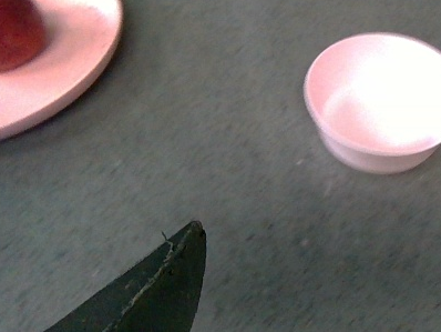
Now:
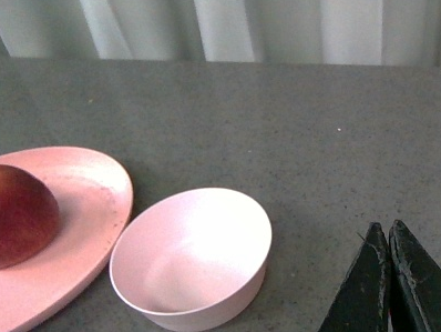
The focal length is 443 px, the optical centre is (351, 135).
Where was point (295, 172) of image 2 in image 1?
[292, 13]
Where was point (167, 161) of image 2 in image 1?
out of view
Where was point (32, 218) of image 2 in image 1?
[16, 25]
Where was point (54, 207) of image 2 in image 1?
[39, 20]
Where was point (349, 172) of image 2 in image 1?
[349, 19]
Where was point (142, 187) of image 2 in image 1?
[133, 10]
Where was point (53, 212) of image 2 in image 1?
[39, 25]
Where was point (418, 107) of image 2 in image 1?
out of view
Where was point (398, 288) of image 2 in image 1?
on the gripper
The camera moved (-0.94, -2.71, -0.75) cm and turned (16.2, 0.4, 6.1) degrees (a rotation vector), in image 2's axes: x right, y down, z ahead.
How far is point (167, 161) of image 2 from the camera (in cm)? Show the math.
In image 1: out of view, so can't triangulate
Depth by eye ≈ 48.5 cm
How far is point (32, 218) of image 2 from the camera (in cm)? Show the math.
In image 1: (16, 25)
Lens distortion: too large to triangulate
Depth by eye ≈ 36.2 cm
